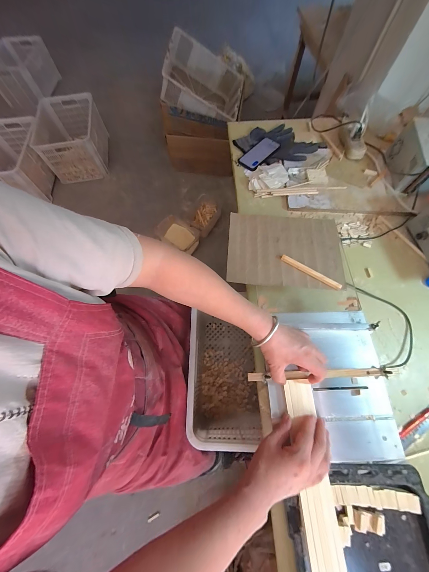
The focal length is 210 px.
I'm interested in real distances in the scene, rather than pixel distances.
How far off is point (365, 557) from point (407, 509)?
11.6cm

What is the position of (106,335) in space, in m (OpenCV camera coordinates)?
(-0.139, 0.064, 0.272)

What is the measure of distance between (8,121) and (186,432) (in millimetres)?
2502

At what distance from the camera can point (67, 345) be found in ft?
0.74

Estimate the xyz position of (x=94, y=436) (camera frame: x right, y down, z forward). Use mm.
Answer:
(-132, 165, 232)

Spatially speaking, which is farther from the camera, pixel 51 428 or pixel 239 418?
pixel 239 418

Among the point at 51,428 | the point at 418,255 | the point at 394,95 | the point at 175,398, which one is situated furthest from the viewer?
the point at 394,95

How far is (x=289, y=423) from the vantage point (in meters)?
0.37

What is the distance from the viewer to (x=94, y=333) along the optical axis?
0.833 ft

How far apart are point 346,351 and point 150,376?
0.41 metres

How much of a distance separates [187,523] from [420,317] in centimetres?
67.5

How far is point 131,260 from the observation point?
277 millimetres

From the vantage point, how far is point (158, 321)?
1.849 feet

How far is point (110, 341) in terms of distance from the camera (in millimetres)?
279

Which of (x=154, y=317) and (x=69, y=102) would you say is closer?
(x=154, y=317)

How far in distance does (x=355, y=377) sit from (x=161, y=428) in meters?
0.45

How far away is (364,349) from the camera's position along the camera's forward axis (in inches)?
17.28

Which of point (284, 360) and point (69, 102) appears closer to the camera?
point (284, 360)

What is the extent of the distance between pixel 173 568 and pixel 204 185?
1778mm

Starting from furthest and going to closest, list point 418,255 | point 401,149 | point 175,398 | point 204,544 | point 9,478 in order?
1. point 401,149
2. point 418,255
3. point 175,398
4. point 204,544
5. point 9,478

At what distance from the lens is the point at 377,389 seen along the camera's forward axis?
413 mm

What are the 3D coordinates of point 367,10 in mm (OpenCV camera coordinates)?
(525, -944, 724)

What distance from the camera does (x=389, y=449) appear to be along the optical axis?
376 mm
